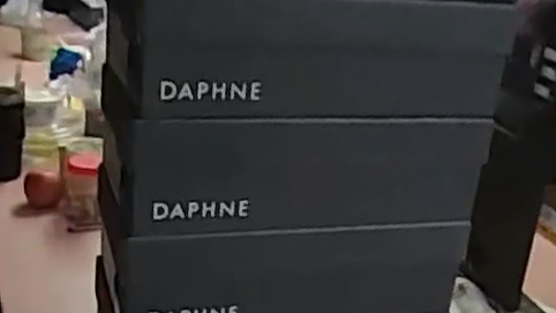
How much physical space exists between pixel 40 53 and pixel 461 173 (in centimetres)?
194.7

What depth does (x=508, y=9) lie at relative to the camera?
2.162 ft

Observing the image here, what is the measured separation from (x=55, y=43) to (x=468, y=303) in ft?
4.829

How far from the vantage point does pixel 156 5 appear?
553 millimetres

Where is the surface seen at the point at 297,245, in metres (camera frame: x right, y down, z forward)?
(0.016, 0.073, 0.673)

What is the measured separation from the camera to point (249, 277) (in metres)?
0.668

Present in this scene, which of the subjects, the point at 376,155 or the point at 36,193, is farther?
the point at 36,193

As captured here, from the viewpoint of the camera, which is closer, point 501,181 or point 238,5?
point 238,5

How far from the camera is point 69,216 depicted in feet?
4.729

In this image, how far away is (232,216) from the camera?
0.638 m

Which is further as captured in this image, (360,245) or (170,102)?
(360,245)

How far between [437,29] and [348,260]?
20.5 cm

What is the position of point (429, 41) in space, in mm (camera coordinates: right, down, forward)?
(120, -91, 645)

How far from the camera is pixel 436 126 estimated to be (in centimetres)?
67.1

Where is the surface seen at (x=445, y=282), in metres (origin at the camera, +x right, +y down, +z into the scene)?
(0.152, 0.114, 0.732)

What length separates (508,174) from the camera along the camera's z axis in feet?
5.092

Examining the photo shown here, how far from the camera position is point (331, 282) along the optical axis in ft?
2.281

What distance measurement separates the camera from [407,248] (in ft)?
2.318

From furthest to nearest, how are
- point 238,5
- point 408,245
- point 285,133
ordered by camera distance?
point 408,245 > point 285,133 > point 238,5

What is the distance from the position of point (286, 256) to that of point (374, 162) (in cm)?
10.6

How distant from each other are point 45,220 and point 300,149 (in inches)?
34.59

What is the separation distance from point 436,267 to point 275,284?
151 millimetres

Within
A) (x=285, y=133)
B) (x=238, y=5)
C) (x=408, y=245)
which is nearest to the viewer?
(x=238, y=5)
